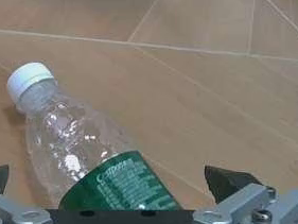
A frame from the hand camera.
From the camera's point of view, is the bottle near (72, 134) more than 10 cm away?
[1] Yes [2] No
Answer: 1
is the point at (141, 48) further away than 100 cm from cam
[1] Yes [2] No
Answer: 2
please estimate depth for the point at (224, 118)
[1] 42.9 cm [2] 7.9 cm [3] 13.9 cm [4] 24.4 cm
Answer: 1
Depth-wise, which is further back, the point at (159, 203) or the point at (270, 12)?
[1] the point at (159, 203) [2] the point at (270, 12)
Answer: 2
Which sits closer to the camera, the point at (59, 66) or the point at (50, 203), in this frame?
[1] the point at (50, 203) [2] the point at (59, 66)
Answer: 1
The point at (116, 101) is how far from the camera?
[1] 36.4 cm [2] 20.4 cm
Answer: 1
